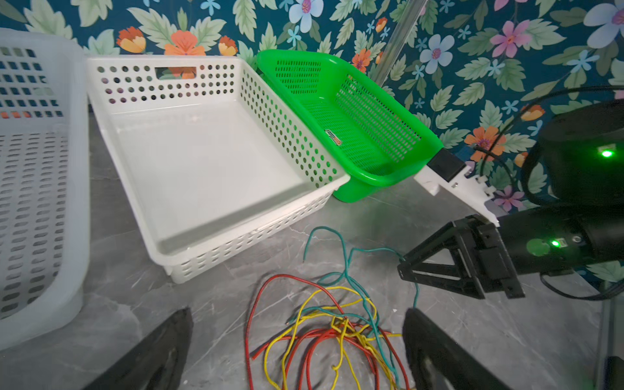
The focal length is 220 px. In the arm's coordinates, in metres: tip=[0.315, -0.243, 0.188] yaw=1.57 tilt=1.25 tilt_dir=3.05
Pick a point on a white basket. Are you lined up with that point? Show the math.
White basket: pixel (206, 141)
Going straight down, the gripper lands at: (254, 377)
Offset right in the image ~ -0.133 m
Offset up in the image ~ 0.309 m
Image right, in the arm's axes = (cos(yaw), sin(yaw)) = (cos(1.57), sin(1.57)) = (0.001, 1.000)
Image up, in the arm's axes = (-sin(yaw), cos(yaw)) = (-1.000, 0.001)
Move = offset right * image right + offset up * image up = -0.133 * (0.001, 1.000) + 0.309 * (-1.000, 0.001) = (-0.309, -0.133) m
Target = tip + move = (0.315, -0.243) + (-0.309, -0.133) = (0.006, -0.376) m
Distance to move = sqrt((-0.309)**2 + (-0.133)**2) = 0.336 m
Lined up (within 0.02 m)? 0.336 >= 0.02, so no
